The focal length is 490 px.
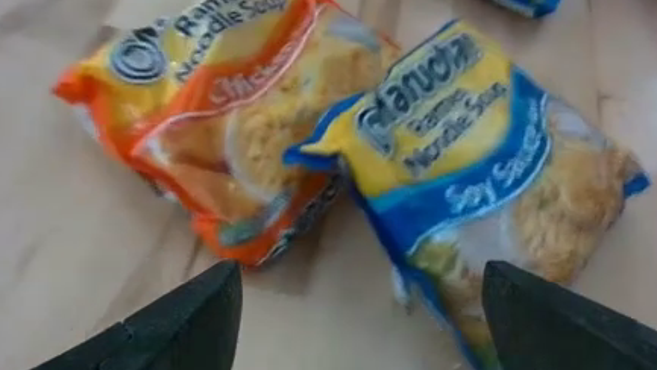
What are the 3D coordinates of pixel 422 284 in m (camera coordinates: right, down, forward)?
(0.031, 0.033, 0.162)

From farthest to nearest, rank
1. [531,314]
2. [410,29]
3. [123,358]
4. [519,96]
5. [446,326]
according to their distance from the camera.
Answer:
1. [410,29]
2. [519,96]
3. [446,326]
4. [531,314]
5. [123,358]

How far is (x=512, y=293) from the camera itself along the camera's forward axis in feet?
0.30

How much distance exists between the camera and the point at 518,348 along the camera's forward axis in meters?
0.09

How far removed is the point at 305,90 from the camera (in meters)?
0.19

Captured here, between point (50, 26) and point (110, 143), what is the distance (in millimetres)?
99

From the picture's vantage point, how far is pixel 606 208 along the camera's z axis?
19.4 centimetres

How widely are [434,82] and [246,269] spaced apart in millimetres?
104

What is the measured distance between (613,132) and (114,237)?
9.89 inches

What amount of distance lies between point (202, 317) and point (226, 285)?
0.01 m

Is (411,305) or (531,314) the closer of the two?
(531,314)

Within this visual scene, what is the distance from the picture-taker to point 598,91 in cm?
28.2

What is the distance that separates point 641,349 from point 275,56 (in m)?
0.16

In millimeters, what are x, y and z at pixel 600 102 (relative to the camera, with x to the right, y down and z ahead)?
(152, -46, 276)

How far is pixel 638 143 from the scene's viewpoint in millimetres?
262

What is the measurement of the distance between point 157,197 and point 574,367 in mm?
159

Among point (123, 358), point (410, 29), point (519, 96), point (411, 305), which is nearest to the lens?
point (123, 358)

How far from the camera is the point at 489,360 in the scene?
0.514ft

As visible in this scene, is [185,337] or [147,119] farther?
[147,119]

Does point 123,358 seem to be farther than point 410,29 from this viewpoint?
No

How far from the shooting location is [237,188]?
17.5 centimetres

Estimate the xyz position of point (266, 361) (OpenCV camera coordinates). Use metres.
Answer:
(-0.021, 0.060, 0.165)

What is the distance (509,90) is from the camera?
208 mm
